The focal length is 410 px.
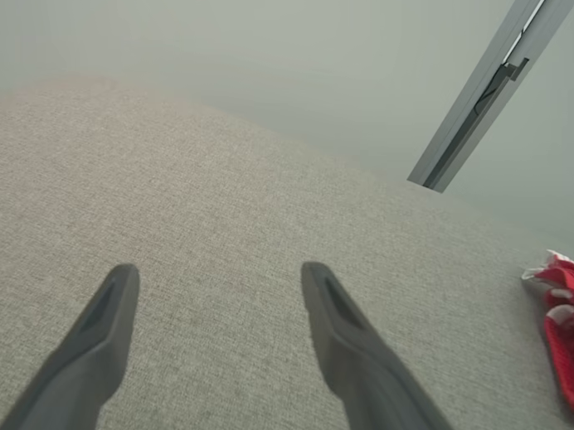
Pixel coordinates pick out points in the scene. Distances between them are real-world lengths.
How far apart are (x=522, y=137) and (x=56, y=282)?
75.8 cm

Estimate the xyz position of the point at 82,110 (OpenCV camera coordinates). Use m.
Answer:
(-0.191, -0.099, 0.366)

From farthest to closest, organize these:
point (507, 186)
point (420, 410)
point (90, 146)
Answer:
point (507, 186)
point (90, 146)
point (420, 410)

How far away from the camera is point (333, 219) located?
0.329 metres

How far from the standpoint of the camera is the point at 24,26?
77.3 cm

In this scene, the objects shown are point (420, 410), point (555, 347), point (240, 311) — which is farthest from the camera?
point (555, 347)

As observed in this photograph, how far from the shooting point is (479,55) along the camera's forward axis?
686mm

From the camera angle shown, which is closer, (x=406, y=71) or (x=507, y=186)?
(x=406, y=71)

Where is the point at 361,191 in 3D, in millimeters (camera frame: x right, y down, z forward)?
(68, -21, 401)

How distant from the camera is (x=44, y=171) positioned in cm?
26.5

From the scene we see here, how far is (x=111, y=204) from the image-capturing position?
0.839 feet

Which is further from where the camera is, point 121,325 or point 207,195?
point 207,195

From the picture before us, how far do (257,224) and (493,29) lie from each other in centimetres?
57.0

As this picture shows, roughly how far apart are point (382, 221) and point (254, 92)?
49.2 cm

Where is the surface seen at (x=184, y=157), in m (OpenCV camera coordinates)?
(-0.087, -0.049, 0.340)

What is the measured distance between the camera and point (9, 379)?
5.99 inches

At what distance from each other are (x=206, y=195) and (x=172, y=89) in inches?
22.13

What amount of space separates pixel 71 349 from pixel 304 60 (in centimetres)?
71.9

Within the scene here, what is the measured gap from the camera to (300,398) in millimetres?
190

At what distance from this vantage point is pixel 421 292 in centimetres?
28.8

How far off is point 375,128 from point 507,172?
23.9 centimetres

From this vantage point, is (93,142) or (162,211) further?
(93,142)

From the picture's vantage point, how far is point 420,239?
35.1cm
